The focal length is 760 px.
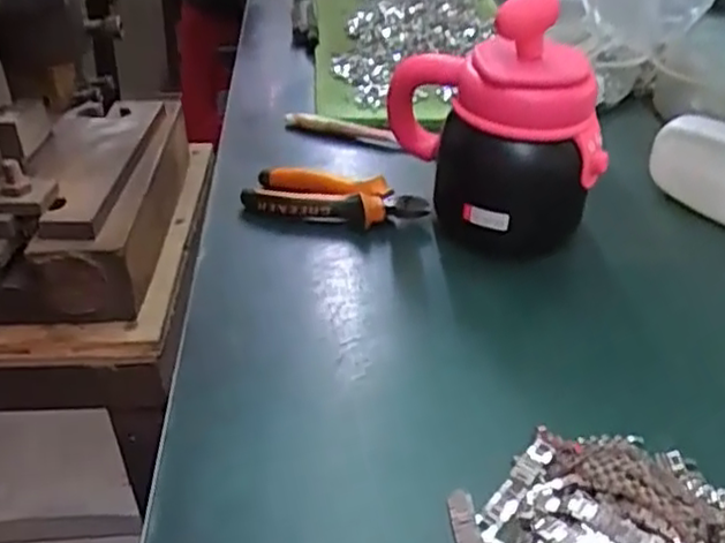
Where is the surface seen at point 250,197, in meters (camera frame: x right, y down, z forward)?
(-0.091, -0.060, 0.623)

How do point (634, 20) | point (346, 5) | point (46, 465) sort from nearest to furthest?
point (634, 20)
point (346, 5)
point (46, 465)

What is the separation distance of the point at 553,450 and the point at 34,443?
1104mm

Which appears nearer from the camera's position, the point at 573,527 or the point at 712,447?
the point at 573,527

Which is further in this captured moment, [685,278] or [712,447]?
[685,278]

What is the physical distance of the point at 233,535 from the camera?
0.373 m

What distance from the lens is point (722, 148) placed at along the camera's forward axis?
0.594 metres

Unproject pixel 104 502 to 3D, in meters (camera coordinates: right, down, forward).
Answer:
(-0.446, 0.398, 1.318)

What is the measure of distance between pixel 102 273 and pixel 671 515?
359 millimetres

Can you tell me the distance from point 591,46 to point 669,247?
0.187 metres

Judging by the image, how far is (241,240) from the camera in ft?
1.983

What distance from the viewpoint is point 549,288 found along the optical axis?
1.748 feet

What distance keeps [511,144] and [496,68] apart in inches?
2.16

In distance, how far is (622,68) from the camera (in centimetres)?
78.9

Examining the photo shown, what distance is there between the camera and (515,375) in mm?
466

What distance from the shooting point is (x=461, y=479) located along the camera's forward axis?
0.401 m

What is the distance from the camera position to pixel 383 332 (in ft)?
1.682

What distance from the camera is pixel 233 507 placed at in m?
0.385

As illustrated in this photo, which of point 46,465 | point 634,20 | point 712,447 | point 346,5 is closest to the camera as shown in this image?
point 712,447

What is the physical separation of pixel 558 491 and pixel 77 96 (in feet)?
1.351

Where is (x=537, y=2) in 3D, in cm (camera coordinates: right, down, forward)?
(11.5, -17.6, 49.5)

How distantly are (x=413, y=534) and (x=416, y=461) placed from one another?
45 millimetres

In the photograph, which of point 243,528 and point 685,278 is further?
point 685,278
